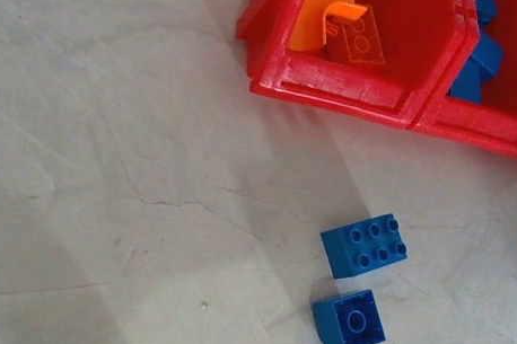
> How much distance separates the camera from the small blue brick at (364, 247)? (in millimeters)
Around 279 mm.
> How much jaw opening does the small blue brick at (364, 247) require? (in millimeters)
Around 31 mm.
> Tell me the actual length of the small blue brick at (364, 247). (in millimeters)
Around 51 mm.
